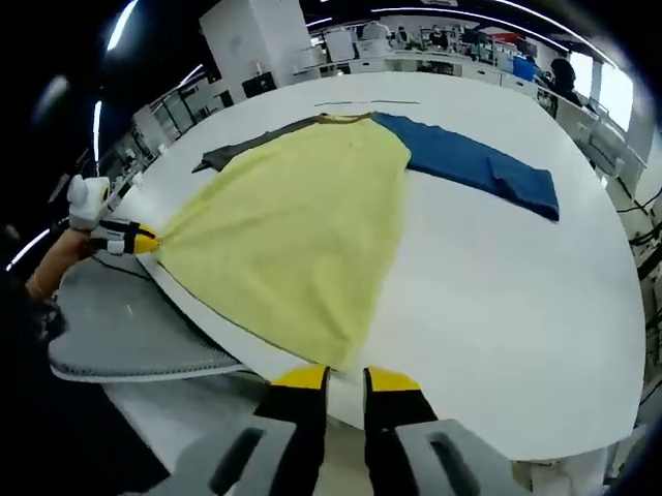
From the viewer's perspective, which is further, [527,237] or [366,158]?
[366,158]

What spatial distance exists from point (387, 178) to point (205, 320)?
10.00 inches

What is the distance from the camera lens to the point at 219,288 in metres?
0.204

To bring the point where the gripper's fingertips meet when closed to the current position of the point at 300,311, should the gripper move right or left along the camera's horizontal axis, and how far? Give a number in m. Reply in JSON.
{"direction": "left", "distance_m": 0.044}

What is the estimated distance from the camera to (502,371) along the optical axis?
0.108 m

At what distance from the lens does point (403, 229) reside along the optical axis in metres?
0.191

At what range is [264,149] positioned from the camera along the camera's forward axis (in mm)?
355

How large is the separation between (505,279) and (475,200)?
0.311ft

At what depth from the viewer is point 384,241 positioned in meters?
0.187

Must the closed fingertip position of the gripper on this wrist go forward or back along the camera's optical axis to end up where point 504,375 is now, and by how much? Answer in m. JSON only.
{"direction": "back", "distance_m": 0.022}

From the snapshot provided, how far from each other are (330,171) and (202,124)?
158.7 centimetres

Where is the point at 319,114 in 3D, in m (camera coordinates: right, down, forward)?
(-0.053, -0.367, 0.435)

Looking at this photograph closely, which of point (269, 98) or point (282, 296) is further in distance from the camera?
point (269, 98)

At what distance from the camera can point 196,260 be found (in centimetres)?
24.0

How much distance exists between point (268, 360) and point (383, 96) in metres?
0.620

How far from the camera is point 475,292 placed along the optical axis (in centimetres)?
14.5

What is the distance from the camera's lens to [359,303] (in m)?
0.162

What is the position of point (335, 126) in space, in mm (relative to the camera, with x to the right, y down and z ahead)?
(-10, -261, 351)

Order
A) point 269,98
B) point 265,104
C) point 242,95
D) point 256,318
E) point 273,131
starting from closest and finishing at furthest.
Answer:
point 256,318 < point 273,131 < point 265,104 < point 269,98 < point 242,95

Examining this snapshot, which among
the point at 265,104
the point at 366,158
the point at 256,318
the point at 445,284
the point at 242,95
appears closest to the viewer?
the point at 445,284

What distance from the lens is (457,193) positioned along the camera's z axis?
0.203 m

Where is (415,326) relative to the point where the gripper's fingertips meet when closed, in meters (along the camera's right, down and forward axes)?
(0.041, -0.012, 0.017)

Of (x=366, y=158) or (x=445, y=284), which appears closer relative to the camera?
(x=445, y=284)

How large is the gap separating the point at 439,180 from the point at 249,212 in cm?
23.5

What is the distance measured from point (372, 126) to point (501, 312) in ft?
1.119

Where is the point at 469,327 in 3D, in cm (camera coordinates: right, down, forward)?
(9.2, 4.4, 13.3)

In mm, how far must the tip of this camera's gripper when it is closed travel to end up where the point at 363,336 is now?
22
